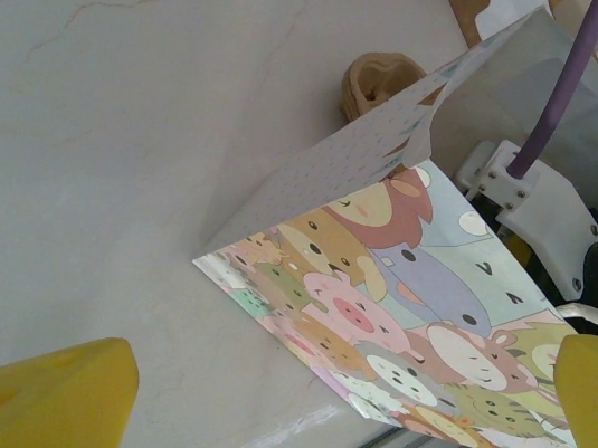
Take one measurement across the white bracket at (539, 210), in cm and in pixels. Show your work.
Actual size ≈ 7.4 cm
Edges: (476, 146), (584, 257)
Size in the image = √((584 - 476)² + (257 - 146)²) = 155 px
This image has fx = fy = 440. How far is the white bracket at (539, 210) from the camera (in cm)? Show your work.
Depth = focal length × actual size / size in the image = 440 × 7.4 / 155 = 21.0 cm
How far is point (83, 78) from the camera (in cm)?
33.4
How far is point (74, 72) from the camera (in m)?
0.332
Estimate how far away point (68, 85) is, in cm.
32.8
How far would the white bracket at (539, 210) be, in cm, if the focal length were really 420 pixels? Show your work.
Depth = focal length × actual size / size in the image = 420 × 7.4 / 155 = 20.1 cm
